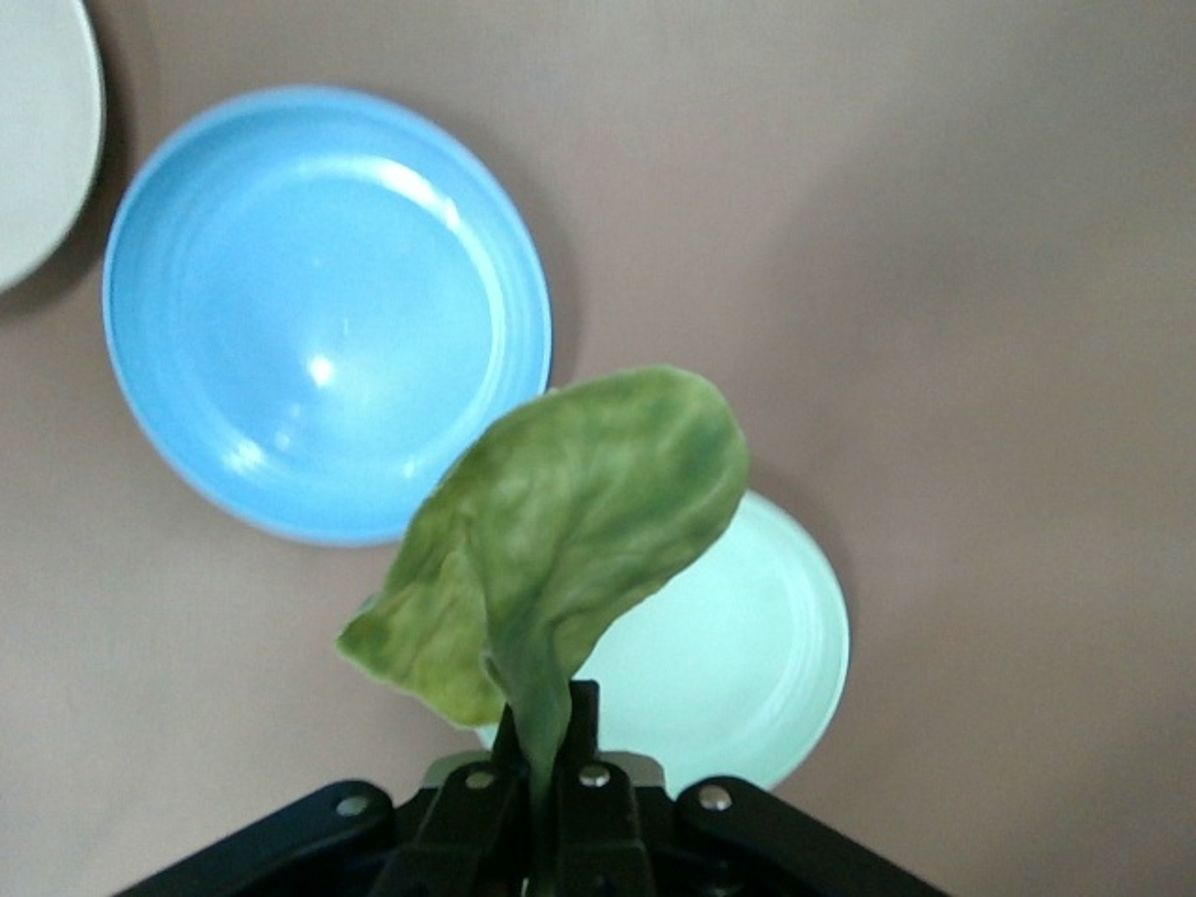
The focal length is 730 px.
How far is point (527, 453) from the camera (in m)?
0.141
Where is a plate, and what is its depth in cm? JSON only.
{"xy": [326, 294], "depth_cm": 33.8}
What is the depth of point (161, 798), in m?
0.421
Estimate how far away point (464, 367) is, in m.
0.346
